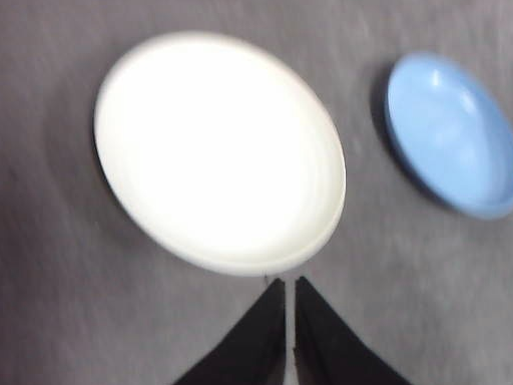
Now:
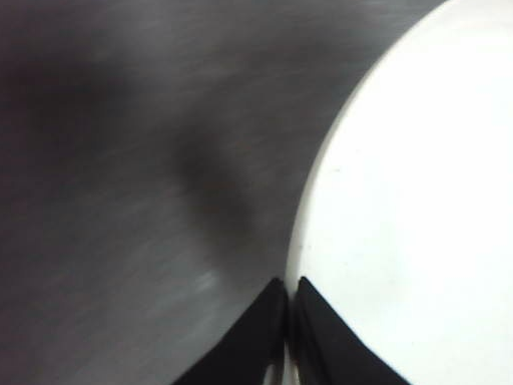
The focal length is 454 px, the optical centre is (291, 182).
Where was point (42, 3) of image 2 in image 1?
out of view
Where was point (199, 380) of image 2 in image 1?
on the gripper
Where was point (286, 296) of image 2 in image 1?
on the gripper
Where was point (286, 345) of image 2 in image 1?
on the gripper
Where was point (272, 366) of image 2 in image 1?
on the gripper
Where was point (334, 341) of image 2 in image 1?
on the gripper
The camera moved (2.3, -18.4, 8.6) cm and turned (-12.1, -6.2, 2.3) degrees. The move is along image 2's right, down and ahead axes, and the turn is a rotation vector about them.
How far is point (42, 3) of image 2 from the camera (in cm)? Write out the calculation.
Match in image 1: out of view, so can't triangulate
Estimated depth ~ 27.8 cm
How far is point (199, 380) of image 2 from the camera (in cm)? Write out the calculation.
Match in image 1: it moves with the camera, so can't triangulate
Estimated depth ~ 7.6 cm
